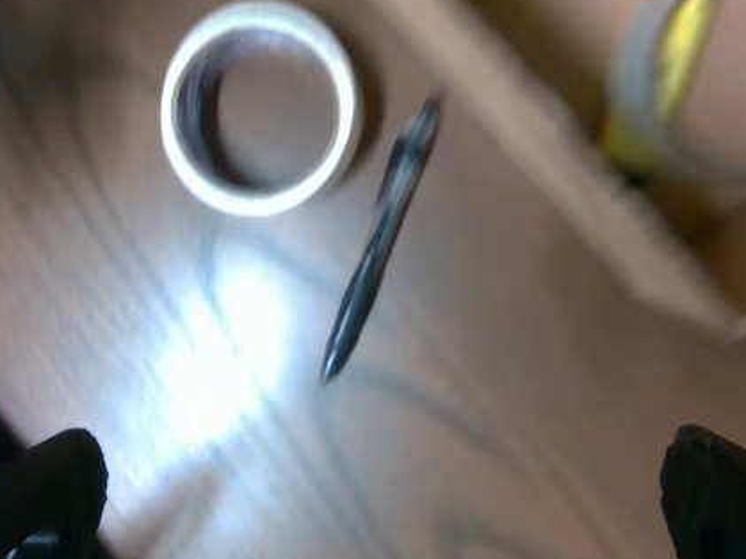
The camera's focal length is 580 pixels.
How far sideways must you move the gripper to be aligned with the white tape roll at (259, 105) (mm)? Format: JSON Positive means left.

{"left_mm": 59}

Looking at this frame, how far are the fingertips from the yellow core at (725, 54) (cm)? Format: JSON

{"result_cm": 24.6}

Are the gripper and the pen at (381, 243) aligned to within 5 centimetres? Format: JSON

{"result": true}

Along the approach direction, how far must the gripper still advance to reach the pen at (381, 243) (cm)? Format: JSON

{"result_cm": 18.4}

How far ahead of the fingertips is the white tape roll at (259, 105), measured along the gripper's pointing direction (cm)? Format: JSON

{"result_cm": 21.7}

